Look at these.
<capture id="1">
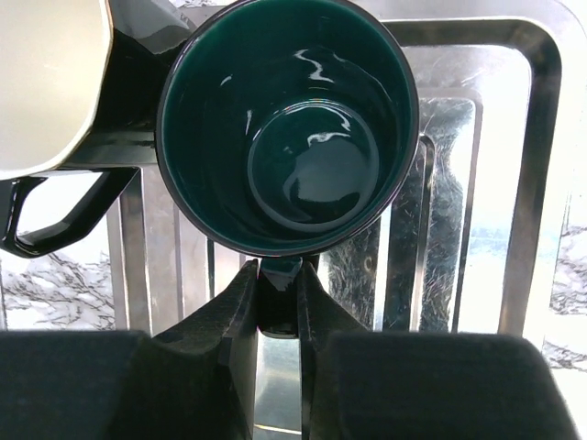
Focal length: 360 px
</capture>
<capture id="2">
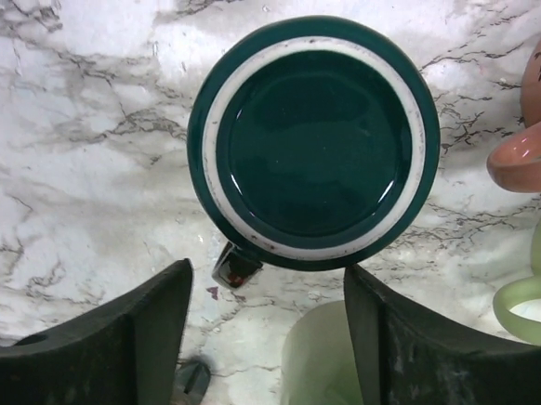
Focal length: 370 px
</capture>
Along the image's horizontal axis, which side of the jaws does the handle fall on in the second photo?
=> right
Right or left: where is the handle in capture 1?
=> left
